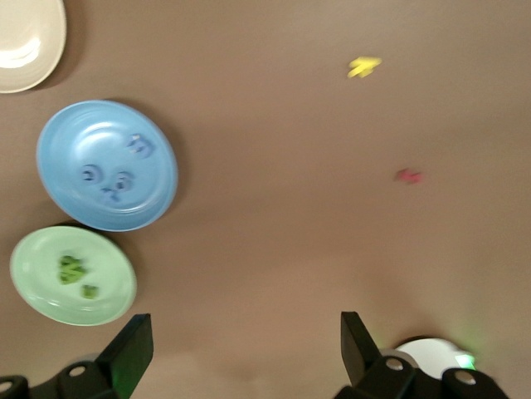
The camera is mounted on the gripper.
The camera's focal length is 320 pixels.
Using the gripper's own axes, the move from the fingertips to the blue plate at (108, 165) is 229 millimetres to the left, 75 millimetres up and 336 millimetres forward.
